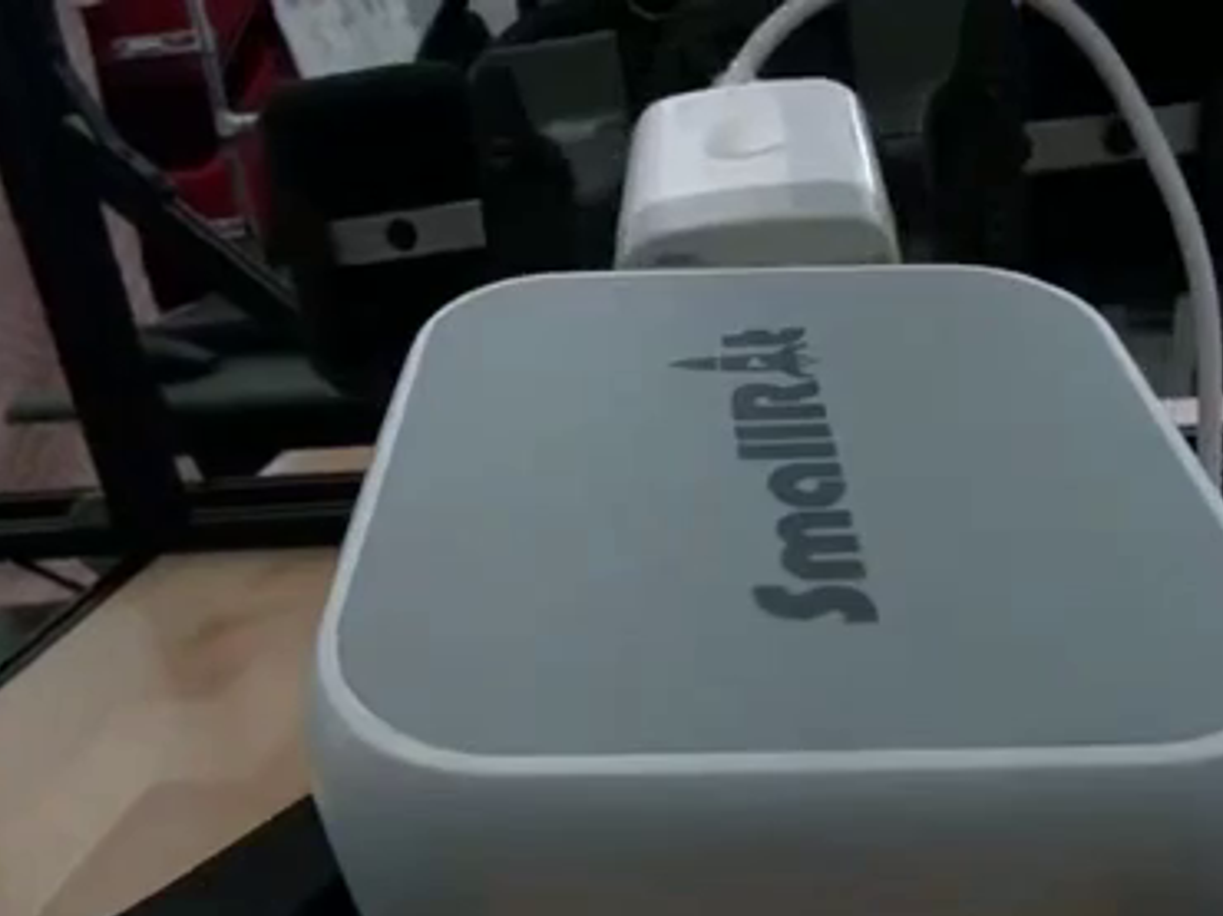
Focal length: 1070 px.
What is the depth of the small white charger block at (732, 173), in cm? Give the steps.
True size ≈ 3.2 cm
Endpoints: (630, 176), (878, 170)
Size in the image = √((878 − 630)² + (176 − 170)²) = 248 px
Distance = focal length × true size ÷ size in the image = 1070 × 3.2 ÷ 248 = 13.8 cm
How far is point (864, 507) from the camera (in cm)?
7.5
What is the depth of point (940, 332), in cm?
9.1
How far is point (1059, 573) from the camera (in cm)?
6.9
